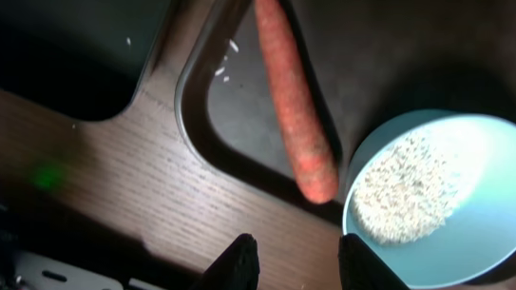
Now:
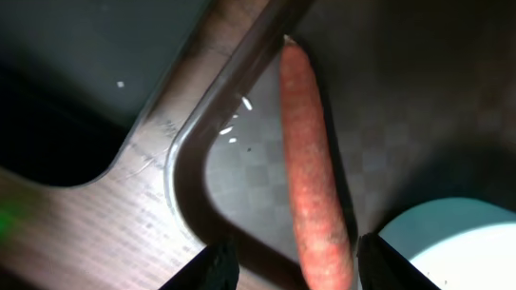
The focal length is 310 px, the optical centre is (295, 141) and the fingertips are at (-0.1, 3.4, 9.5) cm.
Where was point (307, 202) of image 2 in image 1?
[291, 121]
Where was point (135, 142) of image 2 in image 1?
[147, 89]
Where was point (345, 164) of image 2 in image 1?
[322, 89]
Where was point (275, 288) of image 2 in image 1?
[281, 202]
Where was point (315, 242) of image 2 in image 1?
[301, 154]
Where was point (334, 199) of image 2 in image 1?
[314, 116]
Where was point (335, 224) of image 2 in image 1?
[317, 137]
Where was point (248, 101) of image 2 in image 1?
[235, 43]
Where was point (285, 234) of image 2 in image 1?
[281, 156]
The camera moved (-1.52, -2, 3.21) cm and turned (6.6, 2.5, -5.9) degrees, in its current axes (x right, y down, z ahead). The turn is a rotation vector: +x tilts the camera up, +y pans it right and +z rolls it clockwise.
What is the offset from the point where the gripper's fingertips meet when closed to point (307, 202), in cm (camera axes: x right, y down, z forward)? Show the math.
Same point in image 1: (291, 121)
Lens distortion: small
Corrected for the turn = (291, 121) rotated by (-6.6, -2.5, 5.9) degrees = (278, 156)
Shift in y = 156 - 202 = -46 px
Pixels from centre = 156 - 141 = 15 px
Depth = (focal length * move down - pixels from centre * move ahead) / shift = (310 * (-2) - 15 * 3.21) / (-46) = (-620 - 48.15) / (-46) = -668.15 / (-46) = 14.5 cm
Right of the camera = (x - centre x) * depth / focal length = (307 - 295) * 14.5 / 310 = 0.6 cm
Down from the camera = (y - centre y) * depth / focal length = (202 - 141) * 14.5 / 310 = 2.9 cm
From the fingertips = (right, down, depth) - fingertips = (0.6, 2.9, 14.5) - (-0.1, 3.4, 9.5) = (0.7, -0.5, 5.0) cm
Between the fingers? no
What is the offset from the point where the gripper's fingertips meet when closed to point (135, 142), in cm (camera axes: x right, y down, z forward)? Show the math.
Same point in image 1: (147, 89)
Lens distortion: small
Corrected for the turn = (147, 89) rotated by (-6.6, -2.5, 5.9) degrees = (137, 109)
Shift in y = 109 - 142 = -33 px
Pixels from centre = 109 - 141 = -32 px
Depth = (focal length * move down - pixels from centre * move ahead) / shift = (310 * (-2) - (-32) * 3.21) / (-33) = (-620 - (-102.72)) / (-33) = -517.28 / (-33) = 15.7 cm
Right of the camera = (x - centre x) * depth / focal length = (135 - 295) * 15.7 / 310 = -8.1 cm
Down from the camera = (y - centre y) * depth / focal length = (142 - 141) * 15.7 / 310 = 0.1 cm
From the fingertips = (right, down, depth) - fingertips = (-8.1, 0.1, 15.7) - (-0.1, 3.4, 9.5) = (-8.0, -3.3, 6.2) cm
Between the fingers? no
